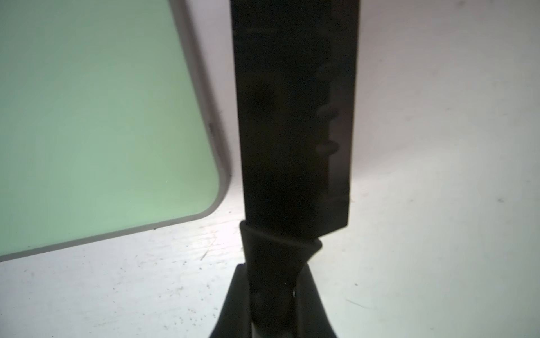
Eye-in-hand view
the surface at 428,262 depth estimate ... 5.8 inches
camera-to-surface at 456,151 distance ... 5.1 inches
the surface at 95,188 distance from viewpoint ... 5.5 inches
